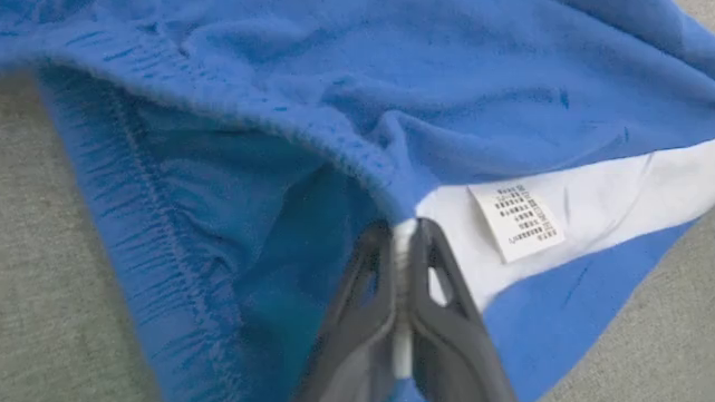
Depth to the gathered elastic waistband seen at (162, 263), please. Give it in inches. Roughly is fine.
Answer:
5 in
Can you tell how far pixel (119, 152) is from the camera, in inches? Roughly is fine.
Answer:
5 in
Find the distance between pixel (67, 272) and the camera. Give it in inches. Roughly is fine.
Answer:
5 in
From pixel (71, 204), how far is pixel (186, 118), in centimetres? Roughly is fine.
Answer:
3 cm
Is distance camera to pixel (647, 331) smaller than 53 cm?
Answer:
yes
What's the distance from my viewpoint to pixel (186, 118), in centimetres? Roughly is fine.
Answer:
13 cm
